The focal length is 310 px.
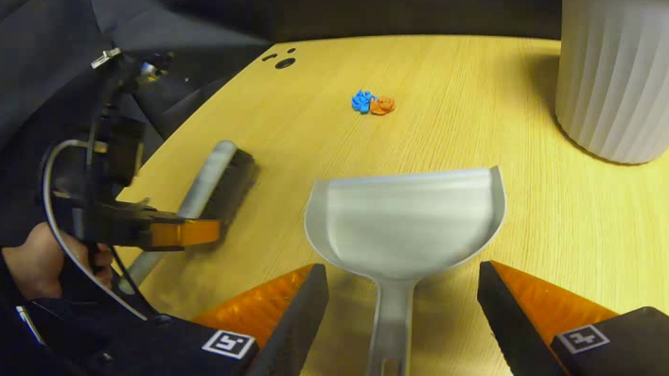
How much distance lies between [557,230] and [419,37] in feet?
1.77

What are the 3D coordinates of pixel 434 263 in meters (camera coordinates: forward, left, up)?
(0.253, -0.085, -0.079)

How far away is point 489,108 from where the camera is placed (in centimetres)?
36.4

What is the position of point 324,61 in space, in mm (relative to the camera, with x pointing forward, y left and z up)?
(593, 31, 300)

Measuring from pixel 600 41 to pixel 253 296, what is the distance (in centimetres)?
33.1

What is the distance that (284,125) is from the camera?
475 millimetres

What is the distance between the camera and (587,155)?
262mm

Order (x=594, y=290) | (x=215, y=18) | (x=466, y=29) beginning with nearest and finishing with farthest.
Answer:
(x=594, y=290)
(x=466, y=29)
(x=215, y=18)

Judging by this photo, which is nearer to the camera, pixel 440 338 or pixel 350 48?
pixel 440 338

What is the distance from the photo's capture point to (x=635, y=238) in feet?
0.60

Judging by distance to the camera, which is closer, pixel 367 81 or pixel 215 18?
pixel 367 81

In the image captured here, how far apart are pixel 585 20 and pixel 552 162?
0.18 meters

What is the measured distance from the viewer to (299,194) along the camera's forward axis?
369 mm

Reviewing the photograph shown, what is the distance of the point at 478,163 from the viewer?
0.31 meters

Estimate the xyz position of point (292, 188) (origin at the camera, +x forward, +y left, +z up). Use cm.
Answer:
(37.8, 5.2, -0.2)

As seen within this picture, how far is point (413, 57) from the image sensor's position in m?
0.51

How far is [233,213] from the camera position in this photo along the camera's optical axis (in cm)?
38.3

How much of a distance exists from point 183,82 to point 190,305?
72.7 cm

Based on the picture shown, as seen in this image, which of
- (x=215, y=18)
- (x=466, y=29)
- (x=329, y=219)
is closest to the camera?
(x=329, y=219)

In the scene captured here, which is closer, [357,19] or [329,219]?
[329,219]

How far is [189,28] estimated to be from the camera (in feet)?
2.18

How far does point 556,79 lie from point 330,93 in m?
0.39

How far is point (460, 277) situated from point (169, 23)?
0.92 m
